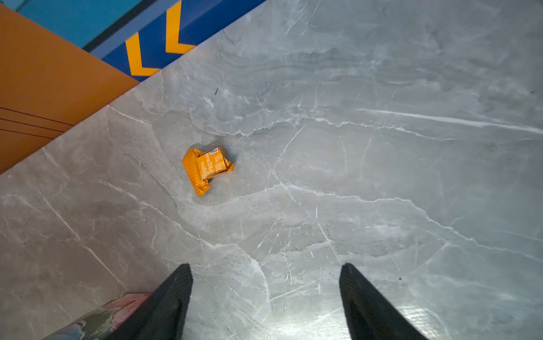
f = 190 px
Prompt: Need depth of the spot at pixel [380, 299] from the camera. [cm] Leave out the unit.
Response: 6.9

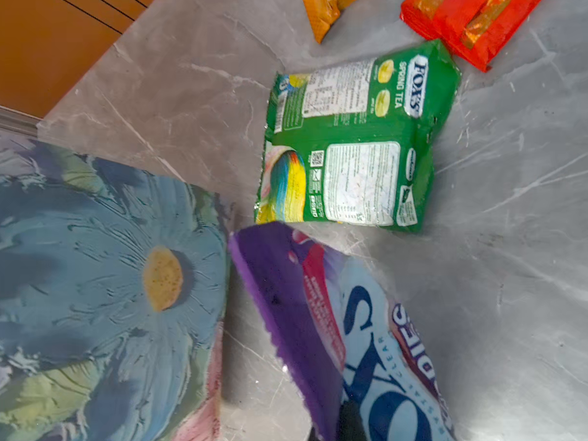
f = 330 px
Prompt: Need depth of the spot at pixel [559, 309] from the camera. [cm] Leave out the unit.
Response: 17.6

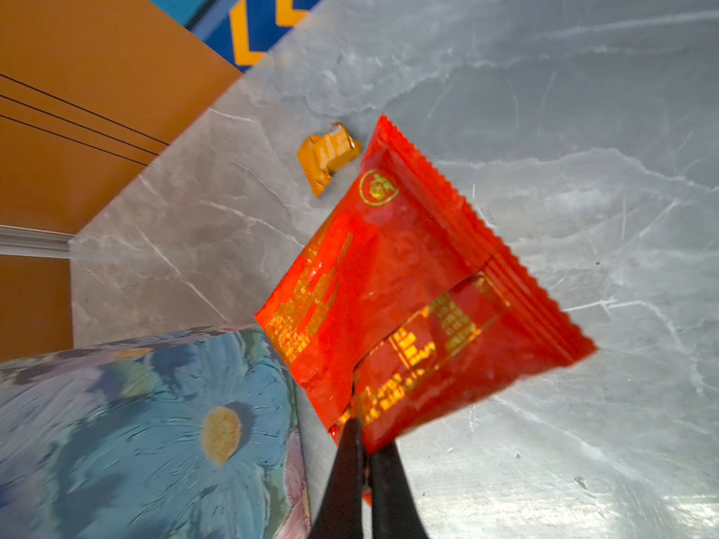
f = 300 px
Prompt: Need depth of the spot at pixel [515, 486] from the camera. [cm] Leave out the unit.
Response: 23.7

